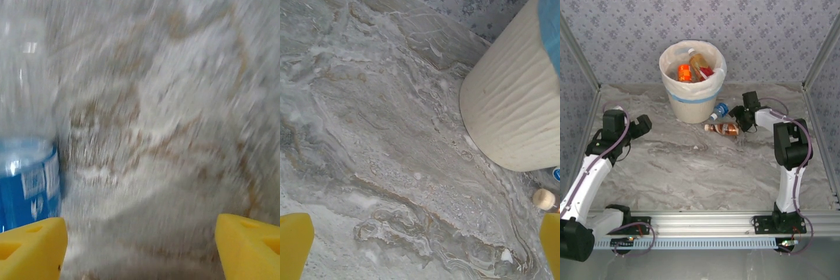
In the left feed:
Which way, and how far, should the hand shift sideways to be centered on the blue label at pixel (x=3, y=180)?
6.1 centimeters to the left

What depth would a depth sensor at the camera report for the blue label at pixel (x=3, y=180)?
Roughly 10.1 centimeters

